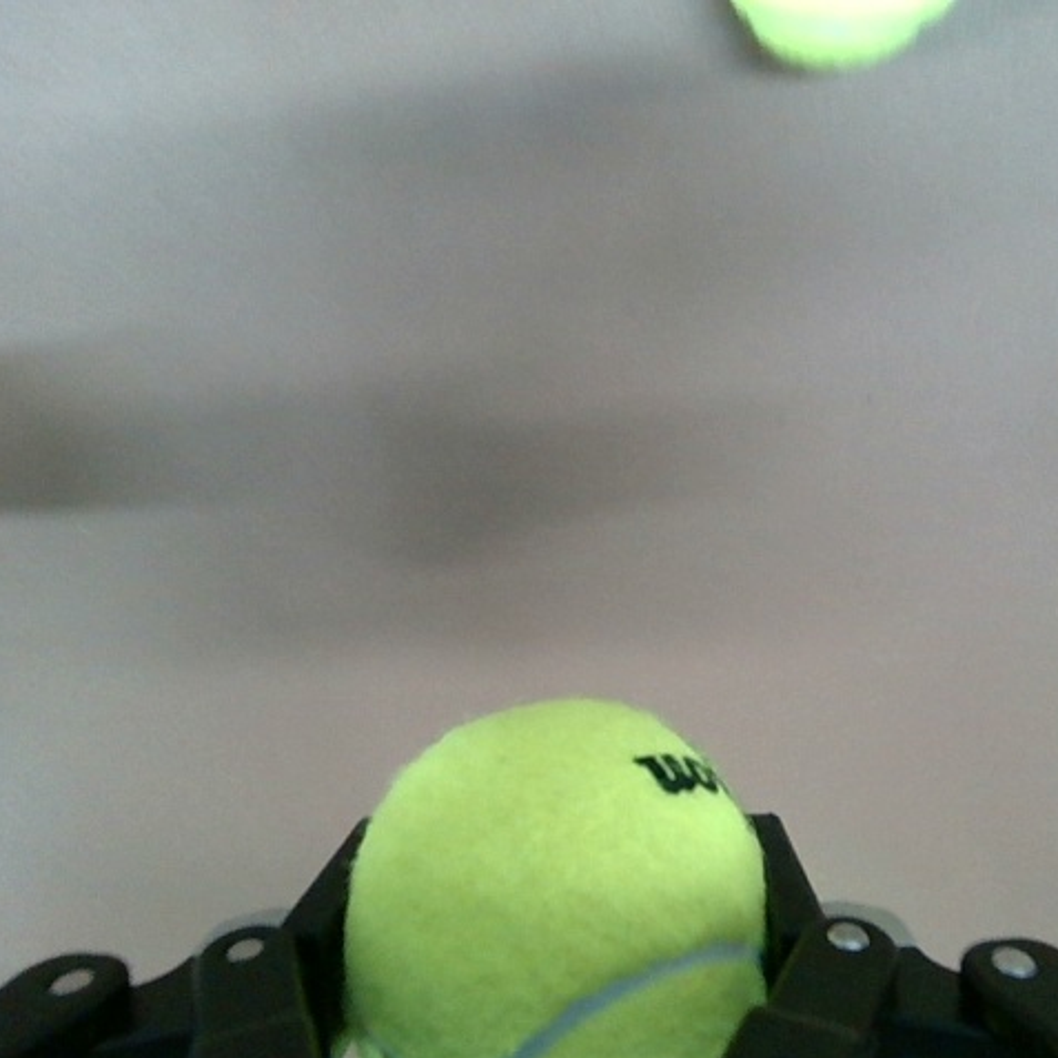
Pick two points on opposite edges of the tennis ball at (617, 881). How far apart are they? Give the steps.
Actual size ≈ 5.8 cm
Edge pixels: (351, 881), (764, 881)
Size in pixels = 764 − 351 = 413 px
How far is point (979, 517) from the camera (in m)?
0.334
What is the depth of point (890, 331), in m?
0.300
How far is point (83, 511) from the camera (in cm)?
38.2
